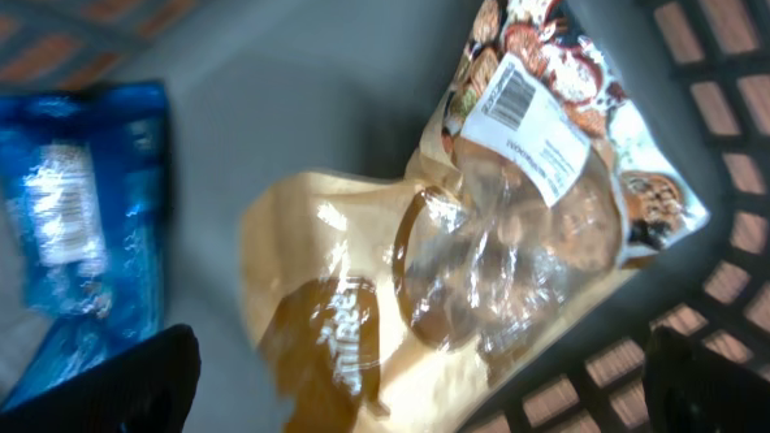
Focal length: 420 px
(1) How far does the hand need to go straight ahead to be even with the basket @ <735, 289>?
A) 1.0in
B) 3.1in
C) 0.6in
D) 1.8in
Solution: B) 3.1in
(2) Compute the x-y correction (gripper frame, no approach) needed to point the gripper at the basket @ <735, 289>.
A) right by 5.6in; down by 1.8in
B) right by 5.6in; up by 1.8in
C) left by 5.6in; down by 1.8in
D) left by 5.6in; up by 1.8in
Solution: A) right by 5.6in; down by 1.8in
